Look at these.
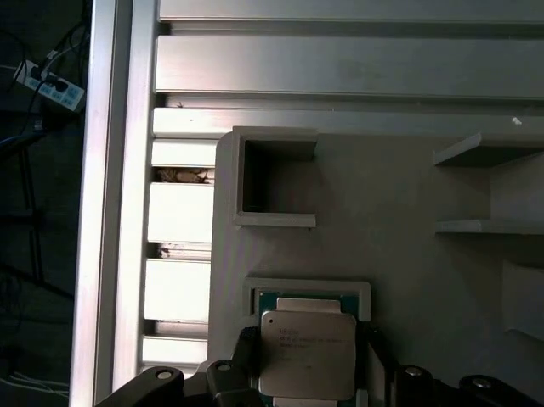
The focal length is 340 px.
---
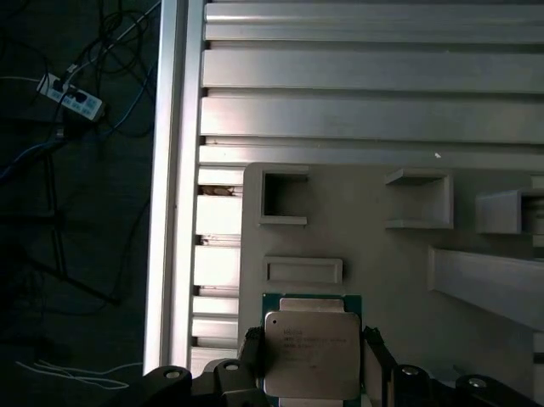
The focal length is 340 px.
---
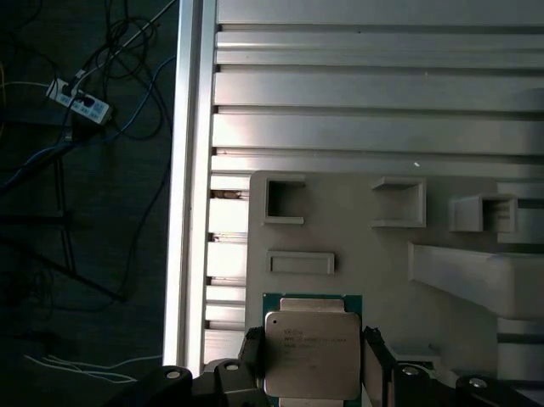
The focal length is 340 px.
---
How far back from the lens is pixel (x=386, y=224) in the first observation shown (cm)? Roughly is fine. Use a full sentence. Pixel (x=386, y=224) in the first observation shown sits 16 centimetres from the camera.
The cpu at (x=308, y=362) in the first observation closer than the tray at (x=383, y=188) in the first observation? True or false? True.
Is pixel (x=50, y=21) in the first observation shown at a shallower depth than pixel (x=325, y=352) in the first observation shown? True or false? False.
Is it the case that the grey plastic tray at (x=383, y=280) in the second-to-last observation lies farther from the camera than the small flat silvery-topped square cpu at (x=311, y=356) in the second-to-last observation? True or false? True.
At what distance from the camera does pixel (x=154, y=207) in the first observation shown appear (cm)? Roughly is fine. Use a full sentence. Pixel (x=154, y=207) in the first observation shown has a depth from the camera of 18 centimetres.
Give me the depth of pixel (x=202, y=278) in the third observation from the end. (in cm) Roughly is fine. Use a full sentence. Pixel (x=202, y=278) in the third observation from the end has a depth from the camera of 17 centimetres.
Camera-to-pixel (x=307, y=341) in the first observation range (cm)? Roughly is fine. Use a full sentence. Pixel (x=307, y=341) in the first observation has a depth from the camera of 14 centimetres.
